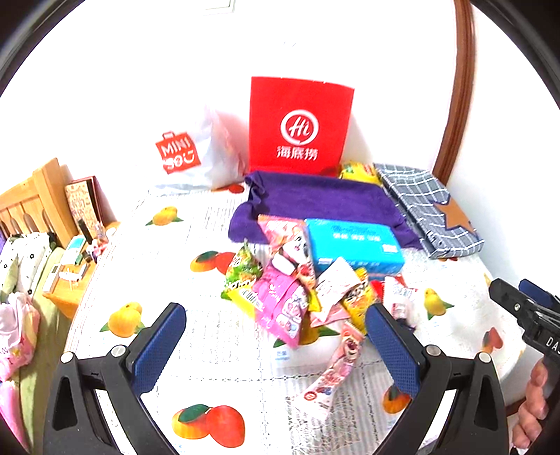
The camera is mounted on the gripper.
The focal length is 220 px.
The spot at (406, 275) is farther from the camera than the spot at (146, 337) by 26.7 centimetres.
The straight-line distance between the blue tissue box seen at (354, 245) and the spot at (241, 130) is 44.6 centimetres.
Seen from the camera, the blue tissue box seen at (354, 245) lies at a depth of 29.8 centimetres.
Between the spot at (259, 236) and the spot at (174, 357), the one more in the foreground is the spot at (174, 357).
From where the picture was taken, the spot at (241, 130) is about 53.3 centimetres away.
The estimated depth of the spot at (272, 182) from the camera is 50.9 centimetres.
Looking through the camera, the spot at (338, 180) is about 51.3 centimetres away.
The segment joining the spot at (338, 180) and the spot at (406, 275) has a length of 29.1 centimetres.
